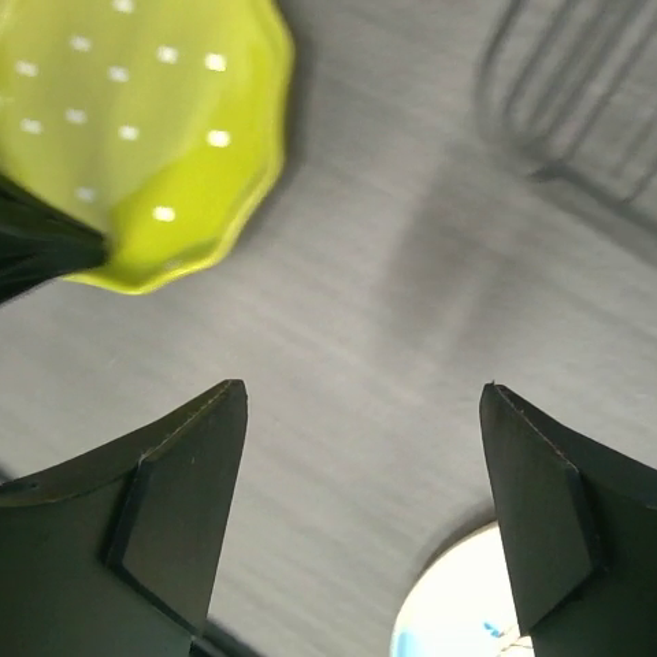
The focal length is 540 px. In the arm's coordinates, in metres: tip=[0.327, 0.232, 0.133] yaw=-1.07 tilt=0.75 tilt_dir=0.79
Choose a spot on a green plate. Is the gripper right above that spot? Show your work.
Green plate: pixel (110, 137)
Going straight down, the gripper lands at: (429, 328)
Offset right in the picture ≈ -0.167 m
Offset up in the picture ≈ 0.094 m
Picture right, in the arm's axes = (cos(yaw), sin(yaw)) = (cos(-1.07), sin(-1.07)) = (0.480, -0.877)
Picture up, in the arm's axes = (-sin(yaw), cos(yaw)) = (0.877, 0.480)
Move = offset right * picture right + offset up * picture up = -0.167 * (0.480, -0.877) + 0.094 * (0.877, 0.480) = (0.002, 0.192) m
Goal = tip + move = (0.327, 0.232) + (0.002, 0.192) = (0.329, 0.424) m
Distance to move = sqrt(0.002^2 + 0.192^2) = 0.192 m
Lined up (within 0.02 m)? 0.192 >= 0.02, so no
